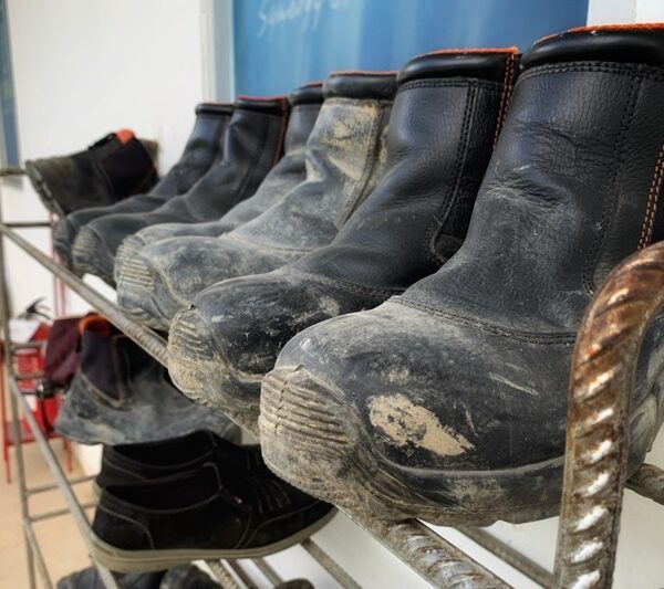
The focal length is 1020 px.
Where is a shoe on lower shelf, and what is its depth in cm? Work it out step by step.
Pixel: (201, 519)
Endpoints: (93, 530), (332, 506)
Size in pixels = sqrt((332 - 93)**2 + (530 - 506)**2) = 240 px
True size ~ 23.2 cm
Depth = focal length * true size / size in pixels = 1020 * 23.2 / 240 = 98.6 cm
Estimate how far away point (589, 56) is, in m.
0.638
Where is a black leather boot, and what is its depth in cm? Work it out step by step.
Pixel: (373, 232)
Endpoints: (207, 401), (516, 60)
Size in pixels = sqrt((516 - 207)**2 + (401 - 60)**2) = 460 px
True size ~ 32.2 cm
Depth = focal length * true size / size in pixels = 1020 * 32.2 / 460 = 71.4 cm
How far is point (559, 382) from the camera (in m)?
0.608
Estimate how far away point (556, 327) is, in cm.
62.8
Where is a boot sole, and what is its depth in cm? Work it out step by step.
Pixel: (190, 554)
Endpoints: (97, 560), (334, 514)
Size in pixels = sqrt((334 - 97)**2 + (560 - 514)**2) = 241 px
True size ~ 22.6 cm
Depth = focal length * true size / size in pixels = 1020 * 22.6 / 241 = 95.7 cm
